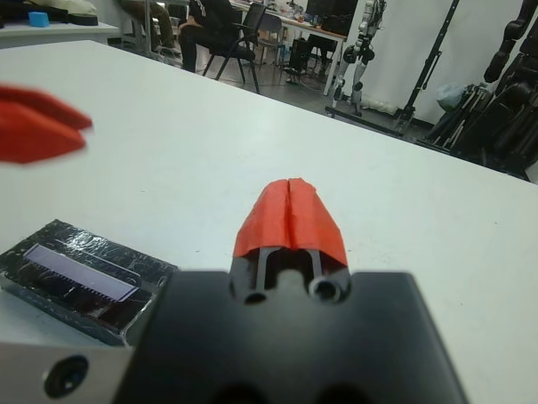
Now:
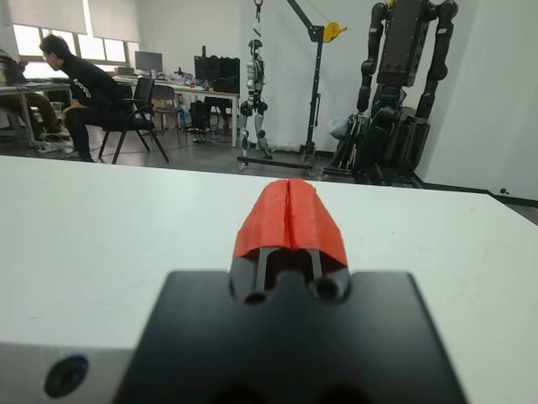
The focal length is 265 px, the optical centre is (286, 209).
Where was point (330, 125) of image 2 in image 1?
[440, 92]
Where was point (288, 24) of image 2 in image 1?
out of view
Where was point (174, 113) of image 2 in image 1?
[276, 48]
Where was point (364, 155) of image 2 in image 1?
[471, 135]
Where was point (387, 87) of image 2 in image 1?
[531, 59]
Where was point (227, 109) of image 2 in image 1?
[328, 53]
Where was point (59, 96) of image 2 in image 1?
[178, 11]
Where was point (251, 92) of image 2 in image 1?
[361, 36]
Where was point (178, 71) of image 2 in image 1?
[290, 2]
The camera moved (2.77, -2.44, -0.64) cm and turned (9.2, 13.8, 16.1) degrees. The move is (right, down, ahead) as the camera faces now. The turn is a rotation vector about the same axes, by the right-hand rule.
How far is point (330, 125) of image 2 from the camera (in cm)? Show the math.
In image 1: (440, 92)
Lens distortion: small
Corrected for the turn = (440, 92) rotated by (-9.2, -13.8, -16.1) degrees = (332, 123)
Shift in x = 332 - 330 = 2 px, too small to triangulate
Depth by eye: about 321.5 cm
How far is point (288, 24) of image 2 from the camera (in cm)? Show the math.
In image 1: out of view, so can't triangulate
Depth by eye: about 301.0 cm
